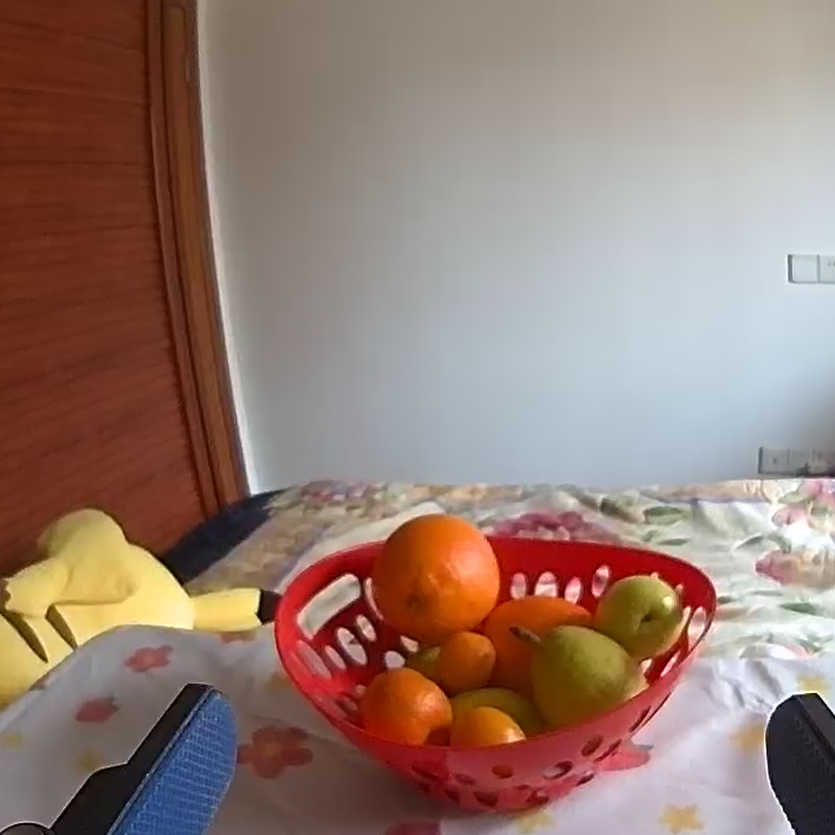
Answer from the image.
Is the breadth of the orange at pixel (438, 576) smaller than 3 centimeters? no
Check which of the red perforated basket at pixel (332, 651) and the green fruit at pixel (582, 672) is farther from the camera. Comparing the green fruit at pixel (582, 672) and the red perforated basket at pixel (332, 651), the more distant object is the red perforated basket.
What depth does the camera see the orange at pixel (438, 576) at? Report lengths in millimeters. Measured from the camera, the orange at pixel (438, 576) is 410 millimeters away.
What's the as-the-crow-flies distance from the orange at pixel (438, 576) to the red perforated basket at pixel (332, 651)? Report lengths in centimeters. The red perforated basket at pixel (332, 651) lies at a distance from the orange at pixel (438, 576) of about 8.5 centimeters.
